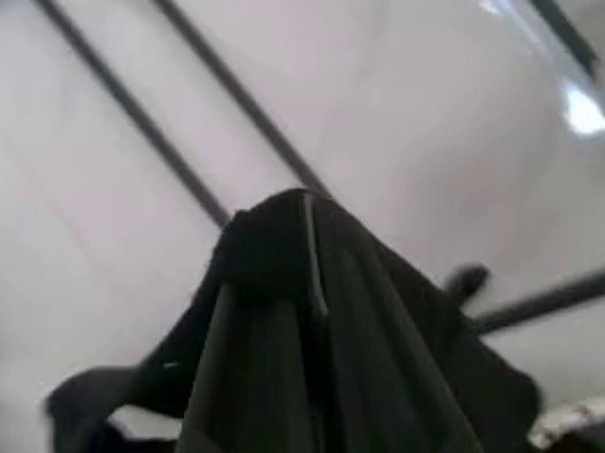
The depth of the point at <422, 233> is 108.2 centimetres.
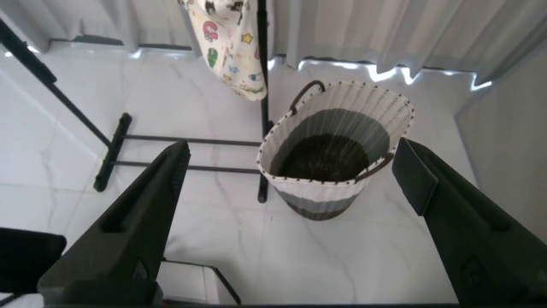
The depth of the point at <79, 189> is 120.1 centimetres.
